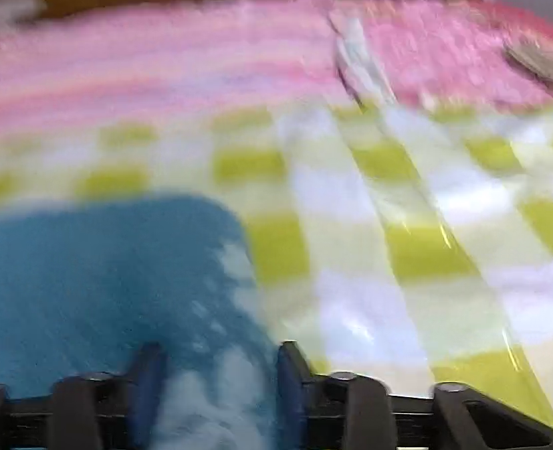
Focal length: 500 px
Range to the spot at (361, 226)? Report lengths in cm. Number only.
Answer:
31.4
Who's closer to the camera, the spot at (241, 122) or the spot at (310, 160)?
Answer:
spot at (310, 160)
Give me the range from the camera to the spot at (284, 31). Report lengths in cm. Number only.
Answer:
76.4
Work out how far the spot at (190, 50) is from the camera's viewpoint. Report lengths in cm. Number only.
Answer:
70.0
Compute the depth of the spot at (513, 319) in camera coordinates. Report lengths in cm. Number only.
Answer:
25.2
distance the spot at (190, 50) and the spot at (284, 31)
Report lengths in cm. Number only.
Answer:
16.3
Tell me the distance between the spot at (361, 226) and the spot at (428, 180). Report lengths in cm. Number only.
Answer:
8.9
